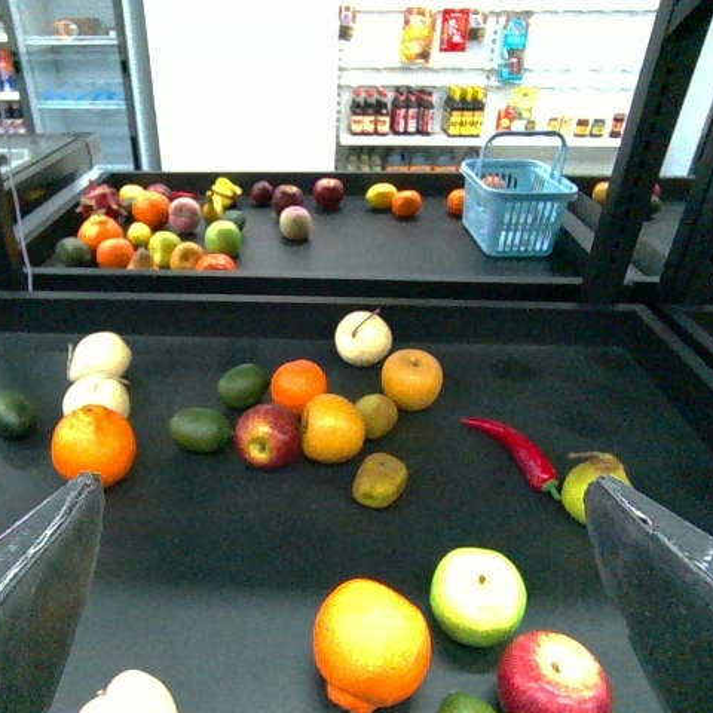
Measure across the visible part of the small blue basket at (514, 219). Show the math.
Real span: about 26.5 cm
Opposite edges: (464, 196), (577, 192)
Span in pixels = sqrt((577 - 464)^2 + (196 - 192)^2) = 113 px
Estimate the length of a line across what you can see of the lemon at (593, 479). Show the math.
Real span: about 7.6 cm
Opposite edges: (563, 506), (617, 460)
Span in pixels = sqrt((617 - 563)^2 + (506 - 460)^2) = 71 px
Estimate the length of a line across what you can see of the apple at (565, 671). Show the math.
Real span: about 7.9 cm
Opposite edges: (498, 671), (605, 671)
Span in pixels = 605 - 498 = 107 px
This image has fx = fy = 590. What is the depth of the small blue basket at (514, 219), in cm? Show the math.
Depth = focal length * real span / span in pixels = 590 * 26.5 / 113 = 138.4 cm
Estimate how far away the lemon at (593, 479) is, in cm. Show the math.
Depth = focal length * real span / span in pixels = 590 * 7.6 / 71 = 63.2 cm
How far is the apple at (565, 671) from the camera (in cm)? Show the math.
Depth = focal length * real span / span in pixels = 590 * 7.9 / 107 = 43.6 cm
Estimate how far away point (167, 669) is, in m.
0.51
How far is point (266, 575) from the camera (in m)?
0.60
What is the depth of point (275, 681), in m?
0.50
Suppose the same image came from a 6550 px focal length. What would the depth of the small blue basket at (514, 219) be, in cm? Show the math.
Depth = focal length * real span / span in pixels = 6550 * 26.5 / 113 = 1536.1 cm
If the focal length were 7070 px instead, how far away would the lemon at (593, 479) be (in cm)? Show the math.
Depth = focal length * real span / span in pixels = 7070 * 7.6 / 71 = 756.8 cm
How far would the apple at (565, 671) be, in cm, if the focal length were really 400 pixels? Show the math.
Depth = focal length * real span / span in pixels = 400 * 7.9 / 107 = 29.5 cm
